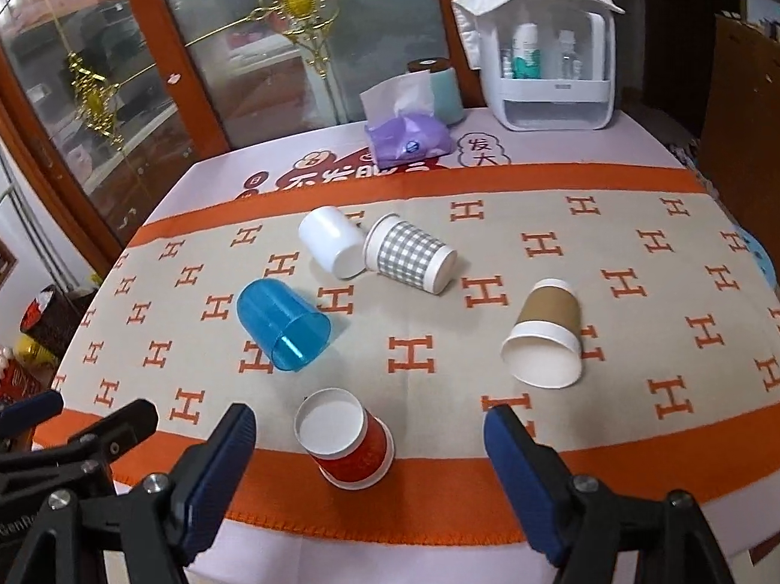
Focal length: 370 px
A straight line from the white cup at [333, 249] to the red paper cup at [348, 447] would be 237 mm long.
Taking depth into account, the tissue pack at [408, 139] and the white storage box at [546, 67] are 304 mm apart.
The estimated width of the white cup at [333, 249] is 63 mm.
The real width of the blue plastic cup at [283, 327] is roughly 65 mm.
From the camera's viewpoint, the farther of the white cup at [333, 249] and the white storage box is the white storage box.
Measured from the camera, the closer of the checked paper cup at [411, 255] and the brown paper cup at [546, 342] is the brown paper cup.
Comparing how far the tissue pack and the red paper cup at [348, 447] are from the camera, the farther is the tissue pack.
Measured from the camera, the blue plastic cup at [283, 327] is 335 mm away.
